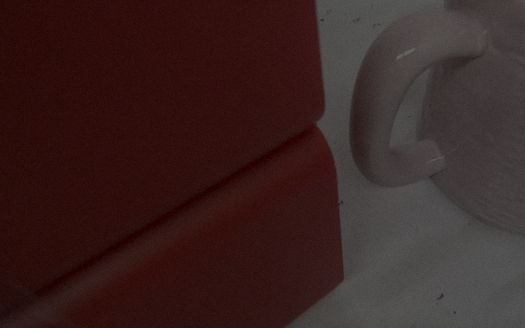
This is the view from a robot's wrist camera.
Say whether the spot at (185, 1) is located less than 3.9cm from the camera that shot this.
no
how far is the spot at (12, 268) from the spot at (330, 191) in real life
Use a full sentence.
The vector from the spot at (330, 191) to the spot at (12, 268) has a length of 7.8cm.
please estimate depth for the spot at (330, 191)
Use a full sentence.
The depth at the spot at (330, 191) is 13.8cm.
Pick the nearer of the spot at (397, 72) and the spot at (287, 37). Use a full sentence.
Of the spot at (397, 72) and the spot at (287, 37), the one in front from the camera's view is the spot at (287, 37).
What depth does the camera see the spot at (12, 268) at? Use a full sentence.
From the lens, the spot at (12, 268) is about 10.0cm away.
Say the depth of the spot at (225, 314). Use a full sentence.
In camera coordinates, the spot at (225, 314) has a depth of 14.2cm.
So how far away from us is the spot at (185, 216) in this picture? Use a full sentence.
Along the camera's viewing axis, the spot at (185, 216) is 11.7cm out.
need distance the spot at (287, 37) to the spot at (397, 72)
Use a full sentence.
The spot at (287, 37) and the spot at (397, 72) are 6.2cm apart.
